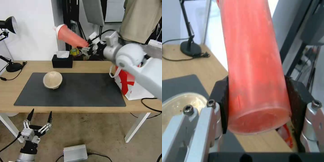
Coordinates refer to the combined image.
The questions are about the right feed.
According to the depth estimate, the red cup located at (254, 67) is 10.1 cm from the camera.
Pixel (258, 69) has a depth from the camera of 10.1 cm.
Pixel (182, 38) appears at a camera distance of 120.7 cm.
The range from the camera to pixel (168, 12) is 104.4 cm.
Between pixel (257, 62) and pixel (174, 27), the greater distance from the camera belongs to pixel (174, 27).
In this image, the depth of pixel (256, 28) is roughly 11.3 cm.
